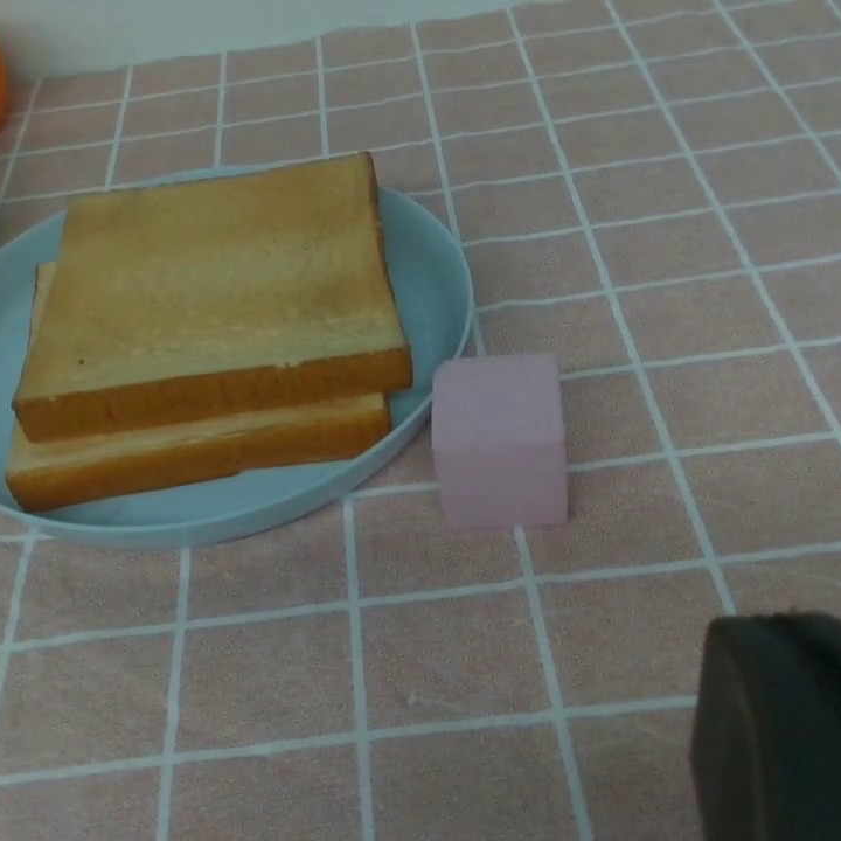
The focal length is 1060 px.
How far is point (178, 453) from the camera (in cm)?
35.5
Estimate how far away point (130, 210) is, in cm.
41.8
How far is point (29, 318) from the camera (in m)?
0.430
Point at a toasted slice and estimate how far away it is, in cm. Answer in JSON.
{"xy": [222, 307], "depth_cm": 37.3}
